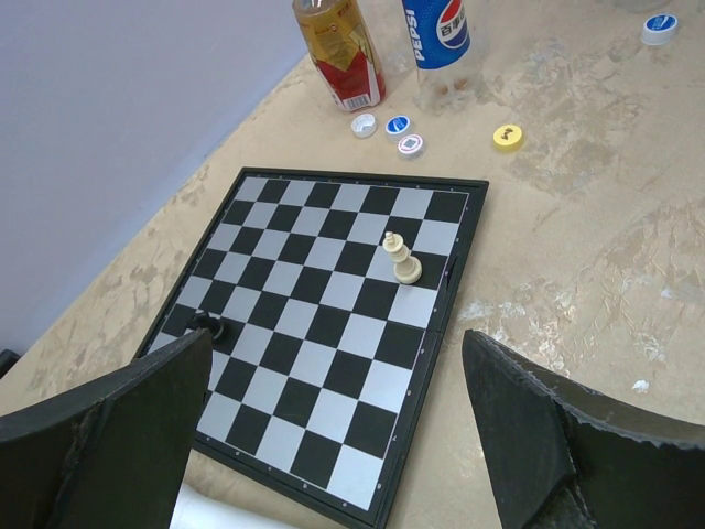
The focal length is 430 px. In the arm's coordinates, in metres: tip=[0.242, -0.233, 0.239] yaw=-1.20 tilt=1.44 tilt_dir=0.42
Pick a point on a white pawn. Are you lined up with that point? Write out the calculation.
White pawn: at (408, 267)
Where the gripper would land if lowered vertically: (456, 452)
Offset right in the picture ~ -0.015 m
Offset up in the picture ~ 0.144 m
Picture right, in the arm's axes = (cos(yaw), sin(yaw)) = (cos(-1.20), sin(-1.20)) = (0.362, -0.932)
Picture up, in the arm's axes = (-sin(yaw), cos(yaw)) = (0.932, 0.362)
Move = offset right * picture right + offset up * picture up = -0.015 * (0.362, -0.932) + 0.144 * (0.932, 0.362) = (0.129, 0.066) m
New position = tip + move = (0.242, -0.233) + (0.129, 0.066) = (0.371, -0.167) m
Distance to move = sqrt(0.129**2 + 0.066**2) = 0.145 m
Lined up (within 0.02 m)? 0.145 >= 0.02, so no
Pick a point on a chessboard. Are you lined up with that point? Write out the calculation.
Chessboard: at (326, 346)
Where the gripper would land if lowered vertically: (456, 452)
Offset right in the picture ~ -0.098 m
Offset up in the picture ~ 0.092 m
Picture right, in the arm's axes = (cos(yaw), sin(yaw)) = (cos(-1.20), sin(-1.20)) = (0.362, -0.932)
Picture up, in the arm's axes = (-sin(yaw), cos(yaw)) = (0.932, 0.362)
Move = offset right * picture right + offset up * picture up = -0.098 * (0.362, -0.932) + 0.092 * (0.932, 0.362) = (0.050, 0.125) m
New position = tip + move = (0.242, -0.233) + (0.050, 0.125) = (0.292, -0.108) m
Distance to move = sqrt(0.050**2 + 0.125**2) = 0.135 m
Lined up (within 0.02 m)? 0.135 >= 0.02, so no
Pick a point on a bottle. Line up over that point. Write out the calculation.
Bottle: at (336, 35)
Where the gripper would land if lowered vertically: (456, 452)
Offset right in the picture ~ -0.056 m
Offset up in the picture ~ 0.419 m
Picture right, in the arm's axes = (cos(yaw), sin(yaw)) = (cos(-1.20), sin(-1.20)) = (0.362, -0.932)
Picture up, in the arm's axes = (-sin(yaw), cos(yaw)) = (0.932, 0.362)
Move = offset right * picture right + offset up * picture up = -0.056 * (0.362, -0.932) + 0.419 * (0.932, 0.362) = (0.370, 0.204) m
New position = tip + move = (0.242, -0.233) + (0.370, 0.204) = (0.612, -0.029) m
Distance to move = sqrt(0.370**2 + 0.204**2) = 0.423 m
Lined up before moving (within 0.02 m)? 0.423 >= 0.02, so no
